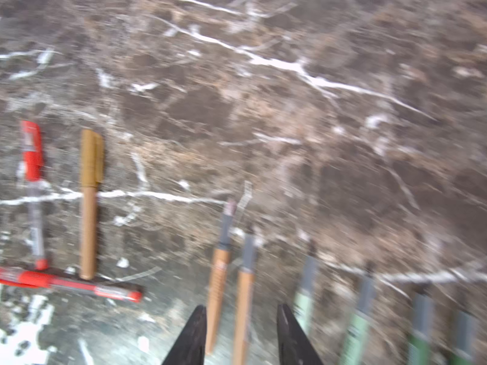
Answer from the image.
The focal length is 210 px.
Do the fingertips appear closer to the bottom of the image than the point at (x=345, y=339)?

no

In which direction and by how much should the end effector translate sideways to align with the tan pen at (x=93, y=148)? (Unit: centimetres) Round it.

left: 16 centimetres

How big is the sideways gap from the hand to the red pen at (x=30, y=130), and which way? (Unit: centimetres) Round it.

left: 23 centimetres

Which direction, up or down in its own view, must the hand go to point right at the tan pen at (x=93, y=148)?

up

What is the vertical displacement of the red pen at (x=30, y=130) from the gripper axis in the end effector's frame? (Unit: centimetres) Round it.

up: 4 centimetres

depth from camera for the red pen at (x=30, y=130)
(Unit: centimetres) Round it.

22 centimetres

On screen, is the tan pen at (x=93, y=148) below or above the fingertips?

above

